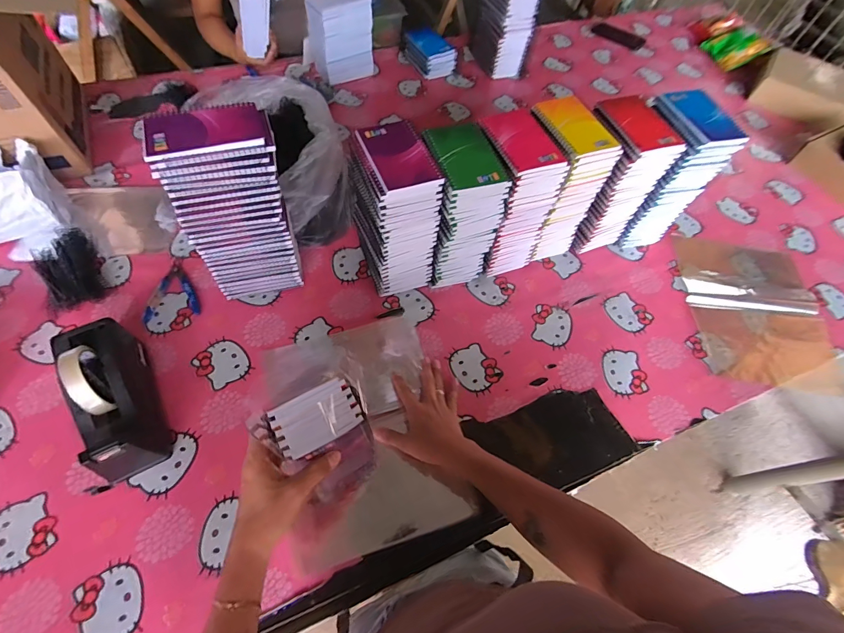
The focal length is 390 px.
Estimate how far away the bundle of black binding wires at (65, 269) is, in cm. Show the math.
Endpoints: (61, 230), (95, 301)
Actual size ≈ 13.2 cm
Apparent size = √((95 − 61)² + (301 − 230)²) = 79 px
Distance from the camera = focal length × actual size ÷ apparent size = 390 × 13.2 ÷ 79 = 65.2 cm
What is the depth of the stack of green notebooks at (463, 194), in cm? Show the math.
Endpoints: (461, 123), (469, 280)
Actual size ≈ 25.8 cm
Apparent size = √((469 − 461)² + (280 − 123)²) = 157 px
Distance from the camera = focal length × actual size ÷ apparent size = 390 × 25.8 ÷ 157 = 64.1 cm
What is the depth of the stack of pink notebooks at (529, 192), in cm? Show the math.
Endpoints: (520, 108), (526, 265)
Actual size ≈ 26.9 cm
Apparent size = √((526 − 520)² + (265 − 108)²) = 157 px
Distance from the camera = focal length × actual size ÷ apparent size = 390 × 26.9 ÷ 157 = 66.8 cm
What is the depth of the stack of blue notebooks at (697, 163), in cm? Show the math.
Endpoints: (731, 116), (615, 244)
Actual size ≈ 31.6 cm
Apparent size = √((731 − 615)² + (244 − 116)²) = 173 px
Distance from the camera = focal length × actual size ÷ apparent size = 390 × 31.6 ÷ 173 = 71.2 cm
